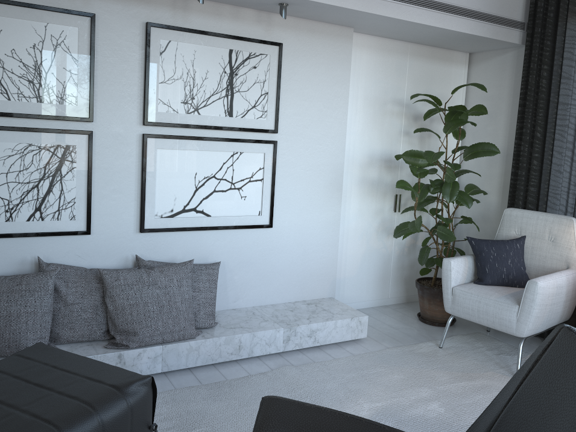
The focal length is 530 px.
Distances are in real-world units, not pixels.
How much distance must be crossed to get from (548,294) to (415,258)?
1.29m

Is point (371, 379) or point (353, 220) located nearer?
point (371, 379)

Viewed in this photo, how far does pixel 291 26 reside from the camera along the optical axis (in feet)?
10.2

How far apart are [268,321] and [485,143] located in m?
1.69

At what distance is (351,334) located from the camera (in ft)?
10.4

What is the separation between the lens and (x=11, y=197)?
2507mm

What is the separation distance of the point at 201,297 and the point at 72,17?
1.53 m

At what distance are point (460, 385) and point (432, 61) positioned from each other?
2245mm

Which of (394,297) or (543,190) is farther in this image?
(394,297)

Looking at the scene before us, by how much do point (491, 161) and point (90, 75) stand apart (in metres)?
2.76

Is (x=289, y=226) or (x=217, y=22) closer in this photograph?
(x=217, y=22)

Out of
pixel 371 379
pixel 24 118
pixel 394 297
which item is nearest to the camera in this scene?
pixel 24 118

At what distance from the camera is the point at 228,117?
2974 millimetres

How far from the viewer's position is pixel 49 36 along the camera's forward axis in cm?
247

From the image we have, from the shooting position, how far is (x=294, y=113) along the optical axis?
3.20m

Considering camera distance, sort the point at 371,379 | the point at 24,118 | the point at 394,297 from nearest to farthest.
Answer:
1. the point at 24,118
2. the point at 371,379
3. the point at 394,297

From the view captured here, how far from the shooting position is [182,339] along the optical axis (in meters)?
2.67

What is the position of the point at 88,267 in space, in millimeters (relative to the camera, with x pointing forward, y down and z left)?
(2748, 263, 1021)

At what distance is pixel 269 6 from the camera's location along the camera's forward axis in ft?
9.43

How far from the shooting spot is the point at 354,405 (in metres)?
2.44

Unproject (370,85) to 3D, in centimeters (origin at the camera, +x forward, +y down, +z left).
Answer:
(356, -88, -55)

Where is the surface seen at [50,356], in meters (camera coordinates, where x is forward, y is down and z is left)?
(1.90, 0.49, 0.83)

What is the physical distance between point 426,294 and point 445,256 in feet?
1.33
